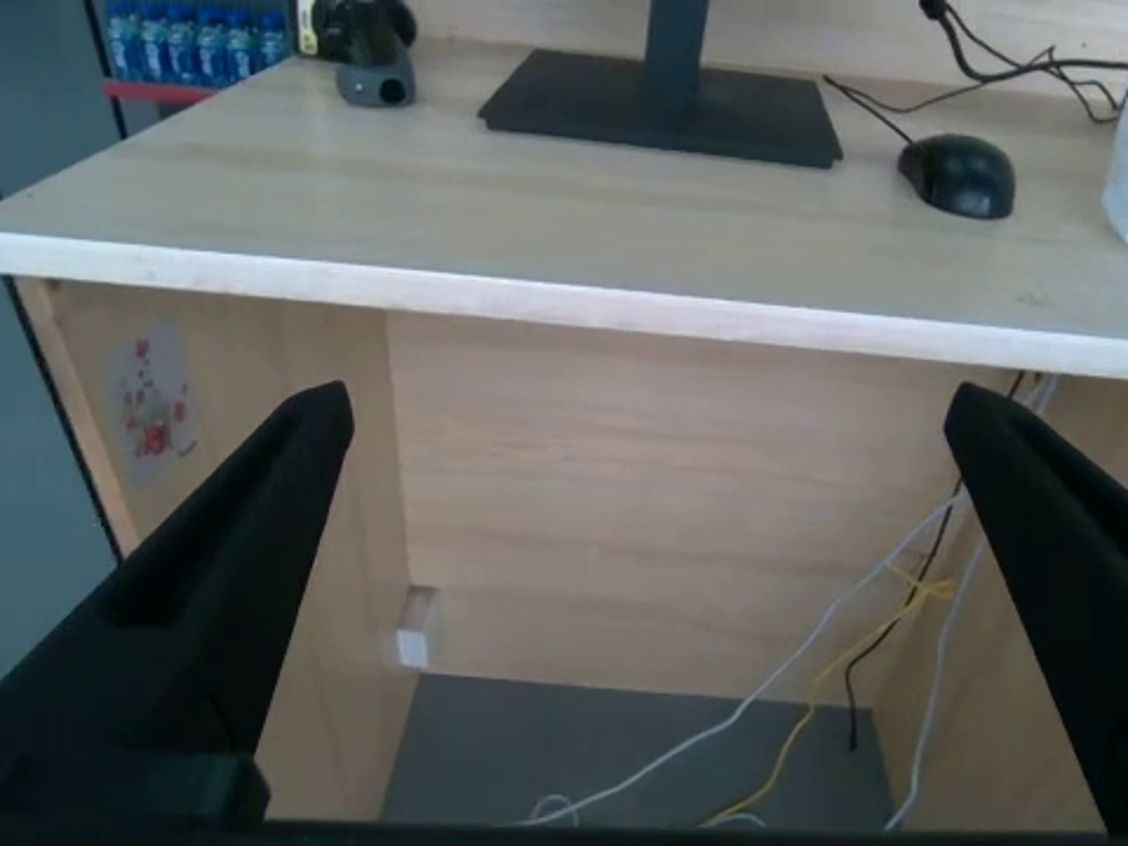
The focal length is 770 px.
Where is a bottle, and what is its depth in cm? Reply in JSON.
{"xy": [184, 36], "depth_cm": 136.8}
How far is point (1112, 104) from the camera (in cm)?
63.8
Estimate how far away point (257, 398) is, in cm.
52.3
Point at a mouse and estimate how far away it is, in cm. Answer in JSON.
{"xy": [957, 165], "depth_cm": 41.5}
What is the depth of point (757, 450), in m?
0.888
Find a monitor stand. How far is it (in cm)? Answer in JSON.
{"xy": [659, 104], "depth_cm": 49.7}
